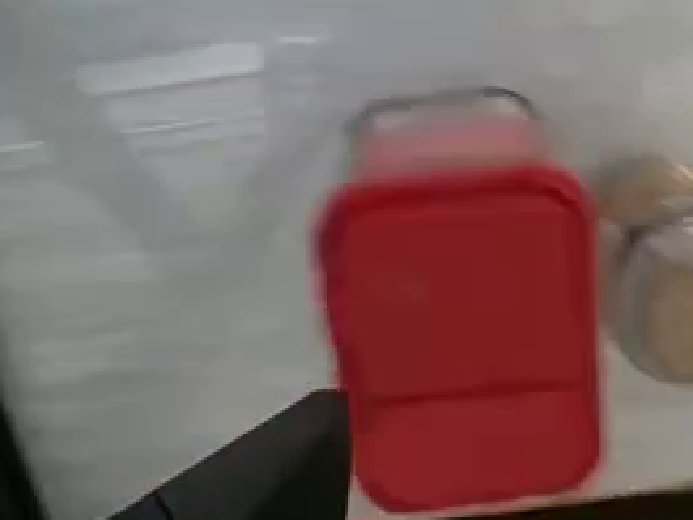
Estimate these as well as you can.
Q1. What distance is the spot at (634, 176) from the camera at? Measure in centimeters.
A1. 20.5 cm.

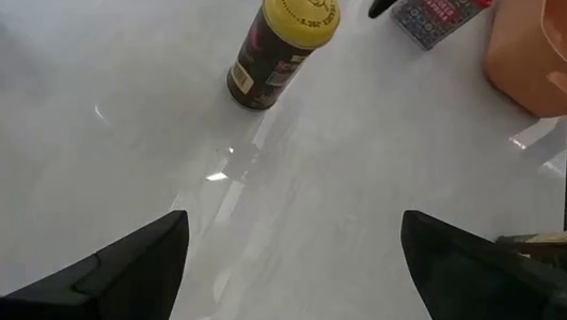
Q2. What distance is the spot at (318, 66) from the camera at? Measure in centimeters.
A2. 34.2 cm.

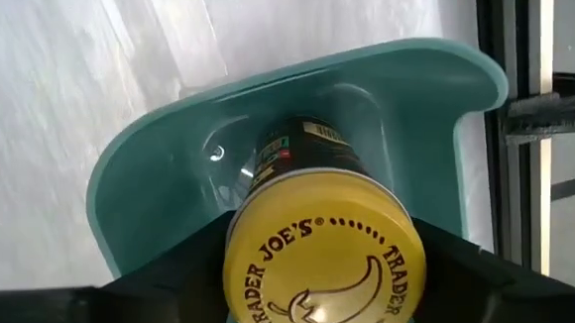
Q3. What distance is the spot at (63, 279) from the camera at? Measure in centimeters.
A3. 20.2 cm.

